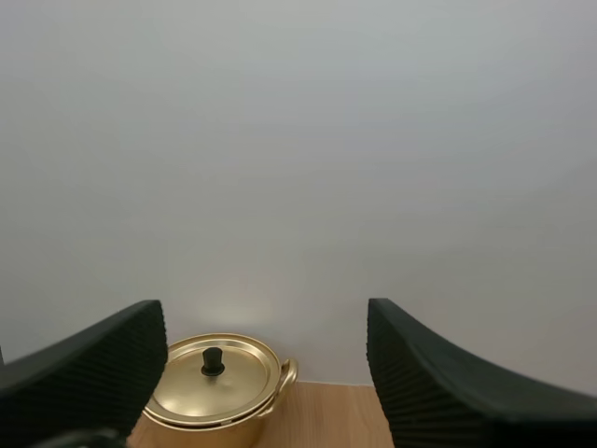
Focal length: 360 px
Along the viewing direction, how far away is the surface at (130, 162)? Somewhere near 469 mm.
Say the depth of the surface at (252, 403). The depth is 385 mm.
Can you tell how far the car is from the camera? I can't find the car in this picture.
